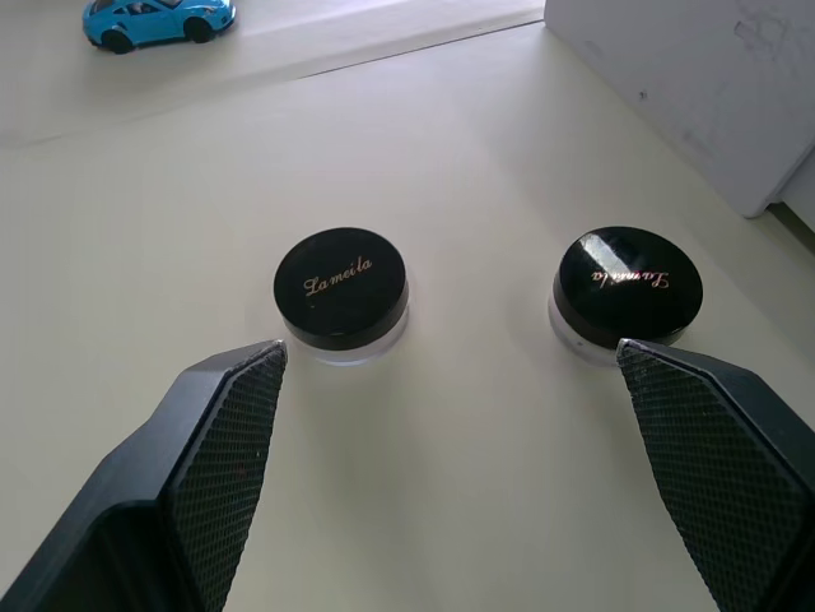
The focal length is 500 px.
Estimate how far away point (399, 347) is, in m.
0.200
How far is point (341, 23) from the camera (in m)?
0.349
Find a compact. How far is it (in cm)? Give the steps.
Pixel: (340, 283)
Opposite edges: (341, 228), (341, 364)
Apparent size = 364 − 228 = 136 px
True size ≈ 5.3 cm
Depth = focal length × true size ÷ apparent size = 500 × 5.3 ÷ 136 = 19.5 cm
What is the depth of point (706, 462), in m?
0.074
